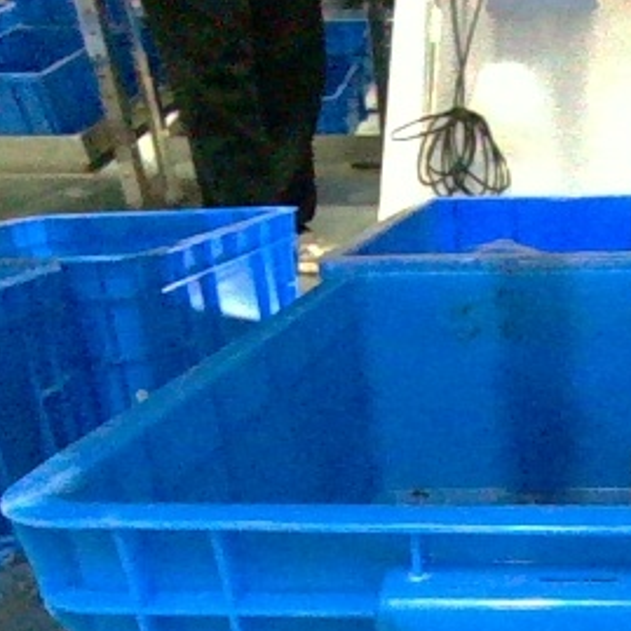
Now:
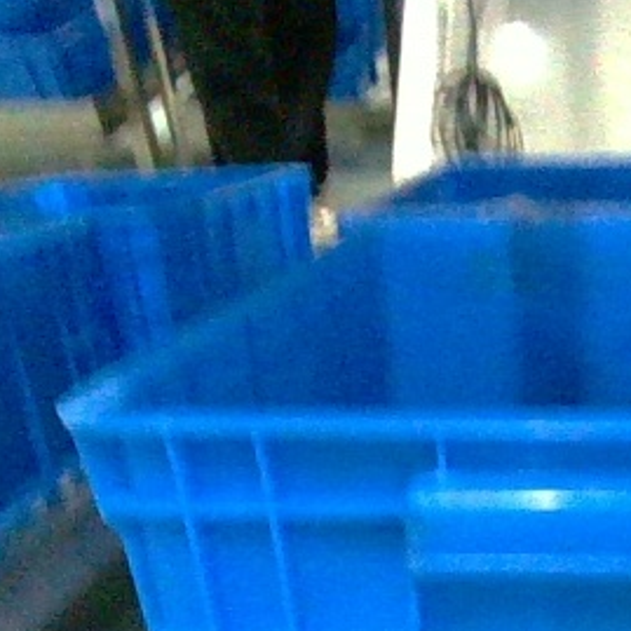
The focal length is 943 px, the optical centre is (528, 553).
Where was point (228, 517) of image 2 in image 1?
[185, 614]
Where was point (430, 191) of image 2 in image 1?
[415, 234]
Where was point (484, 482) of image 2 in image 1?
[463, 580]
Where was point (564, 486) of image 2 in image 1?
[551, 584]
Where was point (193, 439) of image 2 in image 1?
[145, 535]
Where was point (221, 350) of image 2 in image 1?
[188, 417]
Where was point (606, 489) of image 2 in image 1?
[597, 587]
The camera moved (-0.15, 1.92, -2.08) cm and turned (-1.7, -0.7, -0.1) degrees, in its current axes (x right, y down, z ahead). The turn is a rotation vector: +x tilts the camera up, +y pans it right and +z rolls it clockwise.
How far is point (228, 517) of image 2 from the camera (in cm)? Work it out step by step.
Same point in image 1: (185, 614)
Lens distortion: small
Corrected for the turn = (185, 614) rotated by (1.7, 0.7, 0.1) degrees = (198, 585)
Disparity in y = 585 - 517 = 68 px
Pixels from centre = 585 - 553 = 32 px
Depth = (focal length * move down - pixels from centre * move ahead) / disparity = (943 * 1.92 - 32 * (-2.08)) / 68 = (1810.56 - (-66.56)) / 68 = 1877.12 / 68 = 27.6 cm
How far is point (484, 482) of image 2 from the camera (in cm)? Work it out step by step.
Same point in image 1: (463, 580)
Lens distortion: small
Corrected for the turn = (463, 580) rotated by (1.7, 0.7, 0.1) degrees = (475, 552)
Disparity in y = 552 - 482 = 70 px
Pixels from centre = 552 - 553 = -1 px
Depth = (focal length * move down - pixels from centre * move ahead) / disparity = (943 * 1.92 - (-1) * (-2.08)) / 70 = (1810.56 - 2.08) / 70 = 1808.48 / 70 = 25.8 cm
